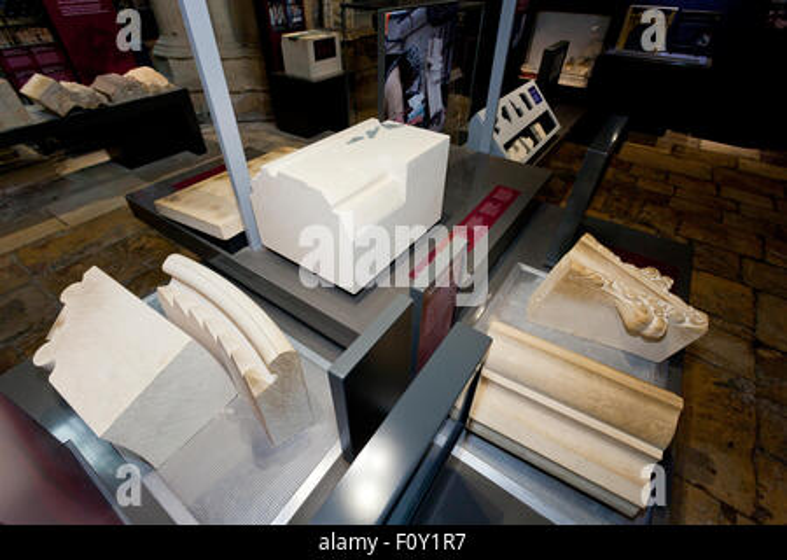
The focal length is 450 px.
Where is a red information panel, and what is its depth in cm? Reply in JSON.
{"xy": [448, 293], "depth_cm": 105.2}
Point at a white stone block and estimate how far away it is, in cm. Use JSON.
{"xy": [132, 370], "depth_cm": 81.8}
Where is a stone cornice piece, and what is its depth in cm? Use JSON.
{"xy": [576, 412], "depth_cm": 94.9}
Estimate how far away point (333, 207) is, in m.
1.019
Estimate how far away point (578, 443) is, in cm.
92.6
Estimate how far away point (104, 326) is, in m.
0.898
